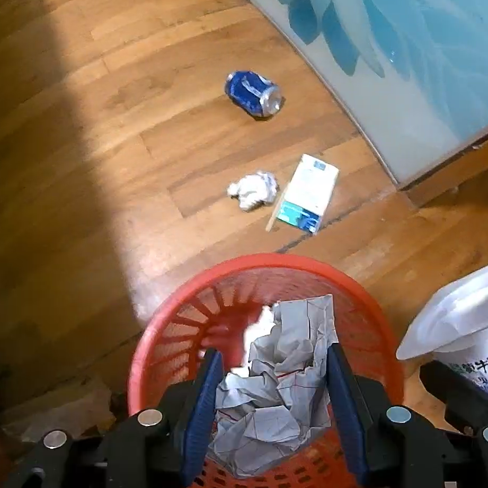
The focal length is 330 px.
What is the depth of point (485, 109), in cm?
33.7
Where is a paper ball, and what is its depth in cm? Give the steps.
Position in the image: (253, 190)
Opposite edges: (232, 198), (278, 183)
Span in pixels = sqrt((278 - 232)**2 + (198 - 183)**2) = 48 px
Actual span ~ 8.4 cm
Depth = focal length * actual span / span in pixels = 330 * 8.4 / 48 = 57.8 cm
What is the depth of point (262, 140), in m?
0.577
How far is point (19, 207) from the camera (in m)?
0.480
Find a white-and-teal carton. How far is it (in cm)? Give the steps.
Position in the image: (305, 194)
Opposite edges: (288, 186), (329, 201)
Span in pixels = sqrt((329 - 288)**2 + (201 - 186)**2) = 44 px
Actual span ~ 8.1 cm
Depth = focal length * actual span / span in pixels = 330 * 8.1 / 44 = 60.8 cm
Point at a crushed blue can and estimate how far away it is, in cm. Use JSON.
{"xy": [255, 92], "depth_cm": 53.3}
